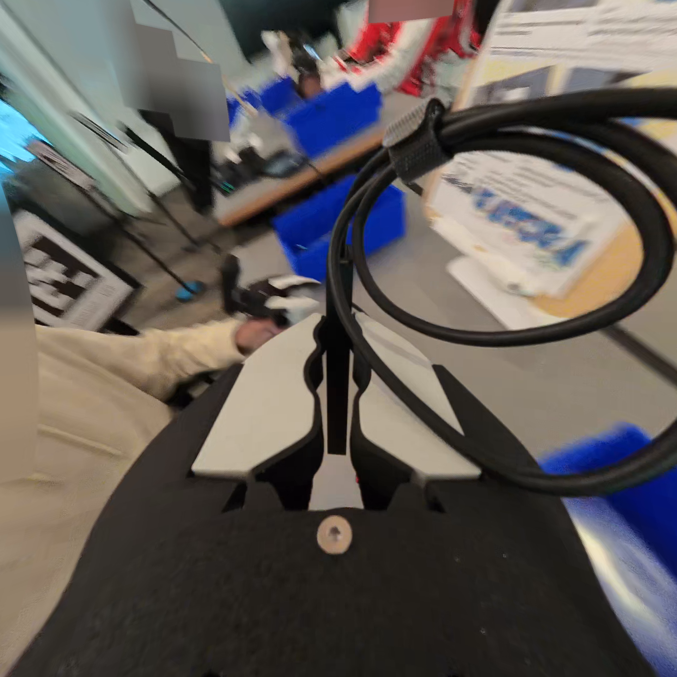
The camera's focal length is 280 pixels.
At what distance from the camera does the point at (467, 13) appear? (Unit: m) 0.992 m
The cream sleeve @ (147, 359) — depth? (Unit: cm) 62.6 cm
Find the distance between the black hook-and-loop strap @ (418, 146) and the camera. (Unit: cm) 7.1 cm
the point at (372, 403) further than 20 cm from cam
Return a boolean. false
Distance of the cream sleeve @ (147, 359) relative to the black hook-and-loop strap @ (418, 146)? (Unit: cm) 71.5 cm
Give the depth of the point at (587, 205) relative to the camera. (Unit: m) 0.288 m
